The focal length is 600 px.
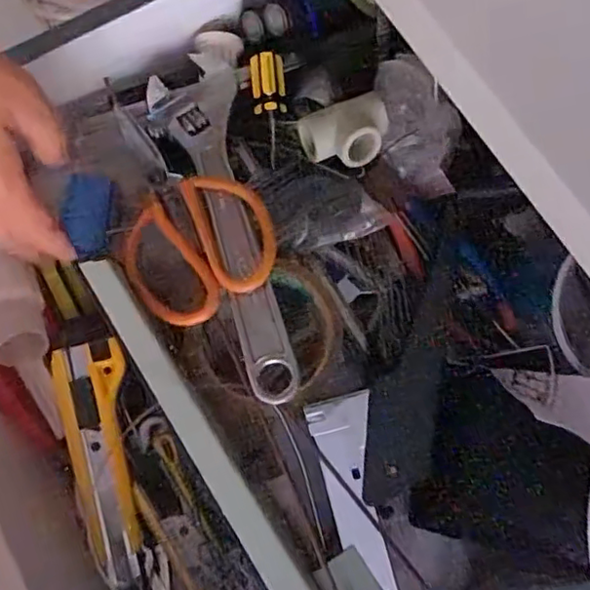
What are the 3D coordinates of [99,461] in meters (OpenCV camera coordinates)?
(-0.115, 0.098, 0.357)

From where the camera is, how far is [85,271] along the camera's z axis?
333 millimetres

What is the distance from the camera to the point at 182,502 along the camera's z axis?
36.1cm

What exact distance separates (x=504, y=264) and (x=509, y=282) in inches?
0.45

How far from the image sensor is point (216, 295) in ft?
1.127

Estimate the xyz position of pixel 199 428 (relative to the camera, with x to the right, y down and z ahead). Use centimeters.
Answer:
(-5.1, 7.1, 32.3)

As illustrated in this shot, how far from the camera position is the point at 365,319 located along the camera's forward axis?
0.405 metres

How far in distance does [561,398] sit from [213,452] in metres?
0.196

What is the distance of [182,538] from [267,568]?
0.220 ft

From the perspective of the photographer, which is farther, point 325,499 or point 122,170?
point 122,170

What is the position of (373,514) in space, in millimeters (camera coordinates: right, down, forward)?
(44, 123, 340)

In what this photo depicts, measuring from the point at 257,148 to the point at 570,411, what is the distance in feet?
0.834

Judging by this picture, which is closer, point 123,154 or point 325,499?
point 325,499

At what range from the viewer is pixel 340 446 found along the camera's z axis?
347mm

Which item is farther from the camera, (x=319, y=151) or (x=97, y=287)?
(x=319, y=151)

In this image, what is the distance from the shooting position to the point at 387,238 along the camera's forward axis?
396 millimetres

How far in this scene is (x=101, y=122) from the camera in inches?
15.79

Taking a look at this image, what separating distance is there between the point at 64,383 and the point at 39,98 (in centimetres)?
16.1

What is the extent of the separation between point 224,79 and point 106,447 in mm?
249

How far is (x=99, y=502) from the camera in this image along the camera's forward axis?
0.356m

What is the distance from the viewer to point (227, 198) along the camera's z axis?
367mm
